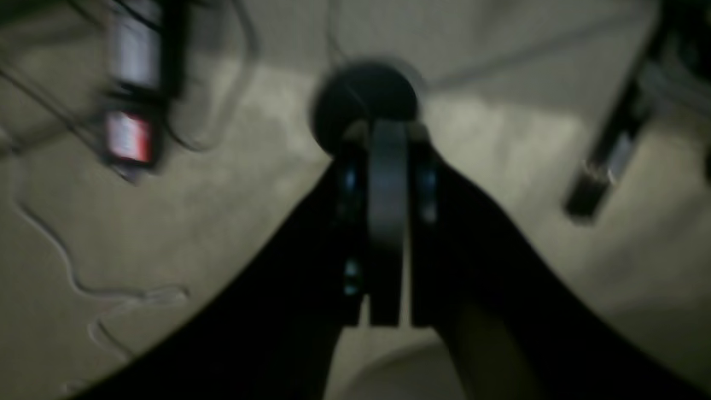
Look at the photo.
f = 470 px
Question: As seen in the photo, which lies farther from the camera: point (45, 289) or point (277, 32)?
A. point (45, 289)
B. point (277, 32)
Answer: A.

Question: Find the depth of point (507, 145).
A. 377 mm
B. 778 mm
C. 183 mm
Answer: C.

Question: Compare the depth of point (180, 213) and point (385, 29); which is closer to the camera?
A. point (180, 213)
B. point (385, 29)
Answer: B.

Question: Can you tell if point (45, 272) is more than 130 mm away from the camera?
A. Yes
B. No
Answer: A.

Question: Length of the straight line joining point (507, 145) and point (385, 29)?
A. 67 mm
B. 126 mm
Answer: A.

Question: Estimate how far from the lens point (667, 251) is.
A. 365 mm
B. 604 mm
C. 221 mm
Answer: C.

